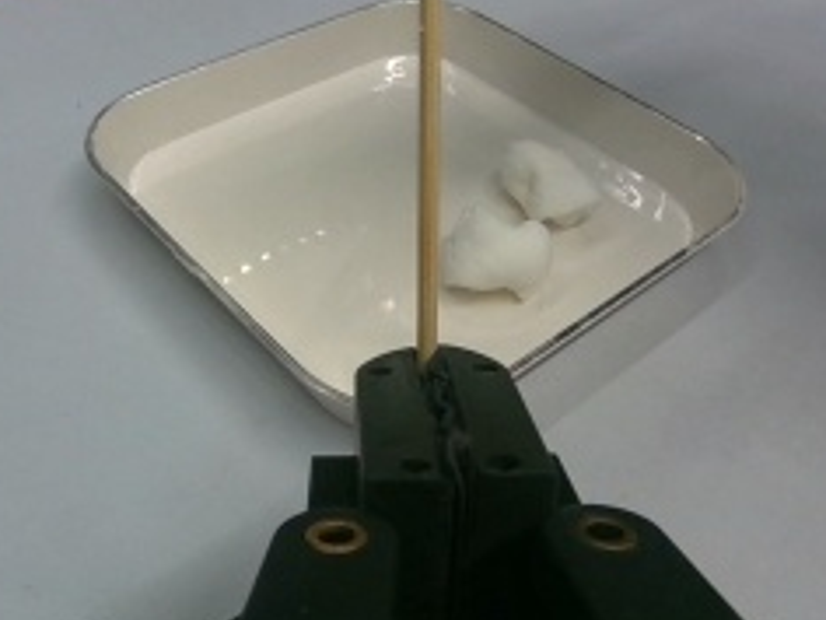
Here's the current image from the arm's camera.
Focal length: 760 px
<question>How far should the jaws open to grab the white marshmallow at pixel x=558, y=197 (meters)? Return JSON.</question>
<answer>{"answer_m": 0.021}</answer>
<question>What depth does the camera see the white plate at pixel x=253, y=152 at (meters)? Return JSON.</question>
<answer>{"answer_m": 0.245}</answer>
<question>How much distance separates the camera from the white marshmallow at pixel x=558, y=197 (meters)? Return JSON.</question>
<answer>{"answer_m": 0.226}</answer>
